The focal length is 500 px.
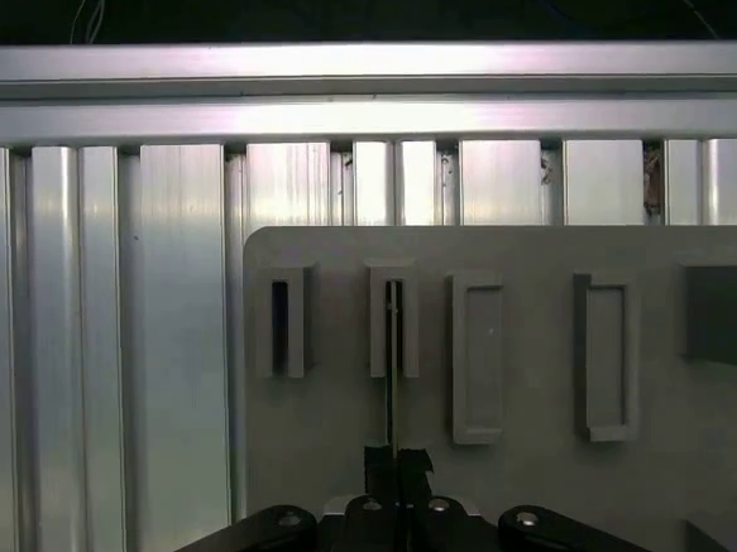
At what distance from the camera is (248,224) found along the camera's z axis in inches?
7.33

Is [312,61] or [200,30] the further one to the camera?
[200,30]

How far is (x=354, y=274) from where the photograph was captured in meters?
0.180

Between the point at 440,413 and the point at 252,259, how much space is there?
8.8 cm

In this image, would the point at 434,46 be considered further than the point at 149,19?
No

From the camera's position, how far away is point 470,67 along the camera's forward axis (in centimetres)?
18.8

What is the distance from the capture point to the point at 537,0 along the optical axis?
101.1 cm

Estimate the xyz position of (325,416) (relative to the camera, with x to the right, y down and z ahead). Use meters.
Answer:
(-0.016, 0.051, 0.180)

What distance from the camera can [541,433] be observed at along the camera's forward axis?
0.182 meters

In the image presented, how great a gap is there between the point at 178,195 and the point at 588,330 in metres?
0.155

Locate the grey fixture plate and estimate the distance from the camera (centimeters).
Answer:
(529, 254), 18.1 centimeters

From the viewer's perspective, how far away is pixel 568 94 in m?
0.192

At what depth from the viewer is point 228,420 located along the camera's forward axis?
18.5cm

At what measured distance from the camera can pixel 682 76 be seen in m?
0.190

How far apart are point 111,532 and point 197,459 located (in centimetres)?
4.3

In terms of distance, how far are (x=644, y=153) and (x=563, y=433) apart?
4.39 inches

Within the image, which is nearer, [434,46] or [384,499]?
[384,499]

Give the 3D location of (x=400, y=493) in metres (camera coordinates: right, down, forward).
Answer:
(0.008, 0.054, 0.125)
